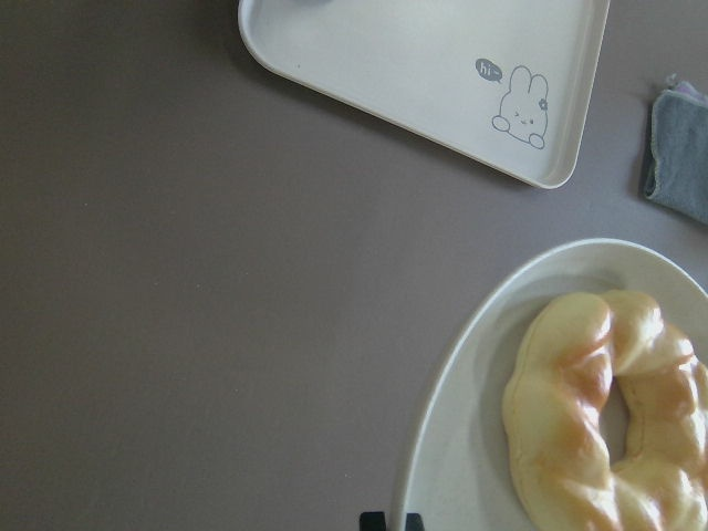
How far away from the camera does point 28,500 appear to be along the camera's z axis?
0.293 m

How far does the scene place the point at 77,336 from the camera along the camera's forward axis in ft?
0.992

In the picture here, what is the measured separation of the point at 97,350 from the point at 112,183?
0.100m

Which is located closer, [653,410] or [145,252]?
[653,410]

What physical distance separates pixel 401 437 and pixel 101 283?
0.241 m

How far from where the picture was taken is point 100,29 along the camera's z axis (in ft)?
0.997

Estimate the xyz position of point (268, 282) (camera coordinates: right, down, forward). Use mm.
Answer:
(-59, 10, 350)

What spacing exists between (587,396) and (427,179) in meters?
0.250

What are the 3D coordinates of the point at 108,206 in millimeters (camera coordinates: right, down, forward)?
(-147, -37, 308)

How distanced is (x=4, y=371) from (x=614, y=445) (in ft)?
1.029

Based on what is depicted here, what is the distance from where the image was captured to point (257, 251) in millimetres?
347

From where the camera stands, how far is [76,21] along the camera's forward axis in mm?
299

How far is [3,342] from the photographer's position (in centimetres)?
28.7

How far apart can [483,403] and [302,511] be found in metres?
0.233

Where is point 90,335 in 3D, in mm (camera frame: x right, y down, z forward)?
(-157, 40, 305)

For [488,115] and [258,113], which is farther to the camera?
[488,115]

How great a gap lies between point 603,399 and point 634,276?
59 mm

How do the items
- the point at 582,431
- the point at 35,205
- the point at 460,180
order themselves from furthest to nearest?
the point at 460,180, the point at 35,205, the point at 582,431

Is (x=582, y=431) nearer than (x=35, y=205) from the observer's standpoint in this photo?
Yes

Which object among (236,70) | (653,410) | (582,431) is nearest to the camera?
(582,431)

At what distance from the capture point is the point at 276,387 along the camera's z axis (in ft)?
1.163

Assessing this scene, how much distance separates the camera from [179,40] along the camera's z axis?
1.060ft

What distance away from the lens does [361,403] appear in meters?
0.383
